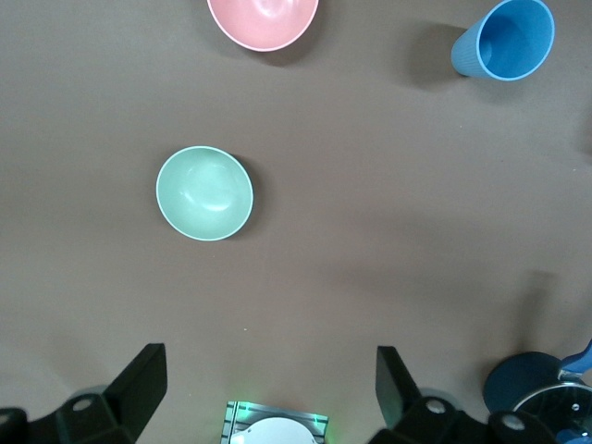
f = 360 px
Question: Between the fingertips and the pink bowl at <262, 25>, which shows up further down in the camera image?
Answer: the fingertips

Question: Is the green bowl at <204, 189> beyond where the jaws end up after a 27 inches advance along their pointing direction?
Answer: no

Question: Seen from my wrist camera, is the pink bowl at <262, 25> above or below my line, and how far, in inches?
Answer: up 11.1 inches

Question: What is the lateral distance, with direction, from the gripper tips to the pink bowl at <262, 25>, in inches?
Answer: left 1.3 inches

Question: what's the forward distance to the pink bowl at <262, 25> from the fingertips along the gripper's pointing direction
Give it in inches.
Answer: about 13.2 inches

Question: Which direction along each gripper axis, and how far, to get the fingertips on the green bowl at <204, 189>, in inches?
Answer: left 5.0 inches, up 2.6 inches, forward 15.3 inches

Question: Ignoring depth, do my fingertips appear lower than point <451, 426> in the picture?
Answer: no

